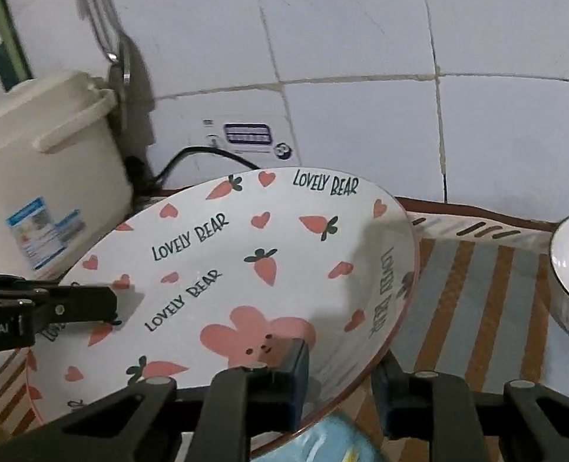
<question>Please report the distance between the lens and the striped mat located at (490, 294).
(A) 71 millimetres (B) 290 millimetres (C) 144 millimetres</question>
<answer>(B)</answer>
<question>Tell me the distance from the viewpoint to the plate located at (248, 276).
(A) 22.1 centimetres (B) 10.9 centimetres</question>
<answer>(A)</answer>
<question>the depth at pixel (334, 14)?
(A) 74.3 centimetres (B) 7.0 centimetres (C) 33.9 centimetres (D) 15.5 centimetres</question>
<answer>(C)</answer>
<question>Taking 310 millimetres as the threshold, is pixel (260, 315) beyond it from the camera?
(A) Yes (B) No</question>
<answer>(B)</answer>
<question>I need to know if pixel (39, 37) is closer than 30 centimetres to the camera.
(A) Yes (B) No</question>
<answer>(B)</answer>
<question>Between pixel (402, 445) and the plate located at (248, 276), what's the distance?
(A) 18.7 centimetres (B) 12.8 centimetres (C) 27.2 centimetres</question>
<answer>(B)</answer>
